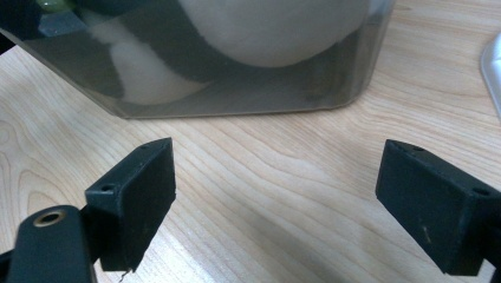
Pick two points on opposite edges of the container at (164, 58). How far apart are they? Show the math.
True size ~ 18.0 cm
Edge pixels: (38, 58), (376, 58)
Size in pixels = 376 - 38 = 338 px
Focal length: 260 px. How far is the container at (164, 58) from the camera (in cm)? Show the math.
Distance from the camera = focal length * true size / size in pixels = 260 * 18.0 / 338 = 13.8 cm
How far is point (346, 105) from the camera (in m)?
0.16
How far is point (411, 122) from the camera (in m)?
0.14
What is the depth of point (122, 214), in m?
0.06
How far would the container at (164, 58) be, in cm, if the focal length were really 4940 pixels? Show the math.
Distance from the camera = focal length * true size / size in pixels = 4940 * 18.0 / 338 = 263.1 cm
